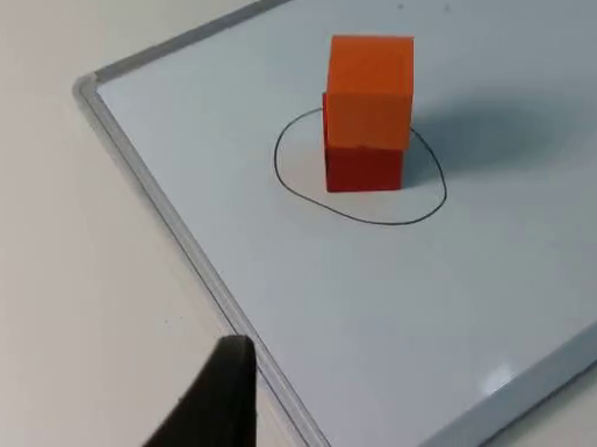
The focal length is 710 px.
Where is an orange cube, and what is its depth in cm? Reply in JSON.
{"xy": [371, 69], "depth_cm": 41.1}
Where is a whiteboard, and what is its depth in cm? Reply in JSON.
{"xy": [422, 333], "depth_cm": 41.0}
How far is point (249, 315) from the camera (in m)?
0.428
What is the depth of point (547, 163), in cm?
48.1
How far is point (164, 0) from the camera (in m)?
0.652
